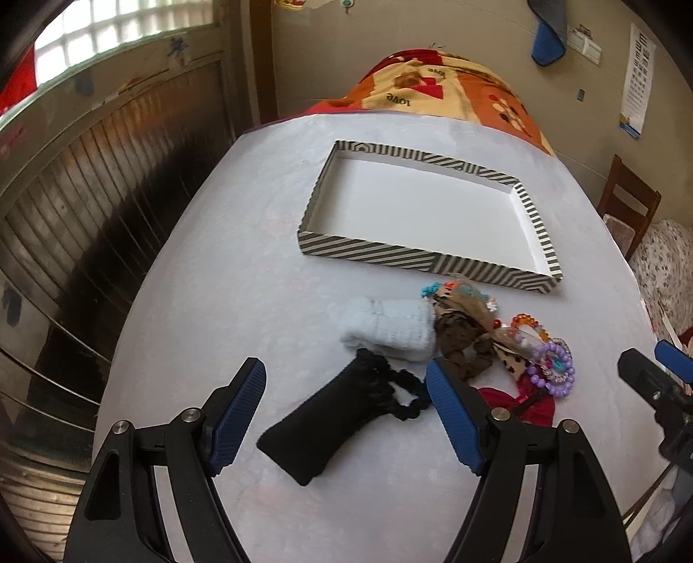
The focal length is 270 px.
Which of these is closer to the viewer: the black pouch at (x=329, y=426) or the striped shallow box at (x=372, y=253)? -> black pouch
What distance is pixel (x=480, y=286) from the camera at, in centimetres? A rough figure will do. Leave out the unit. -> 28
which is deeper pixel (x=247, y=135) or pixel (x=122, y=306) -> pixel (x=247, y=135)
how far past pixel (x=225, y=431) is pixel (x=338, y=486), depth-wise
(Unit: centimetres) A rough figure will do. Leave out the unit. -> 10
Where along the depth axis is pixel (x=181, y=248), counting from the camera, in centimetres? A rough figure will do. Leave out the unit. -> 30
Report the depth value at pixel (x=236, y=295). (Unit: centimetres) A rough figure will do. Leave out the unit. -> 27
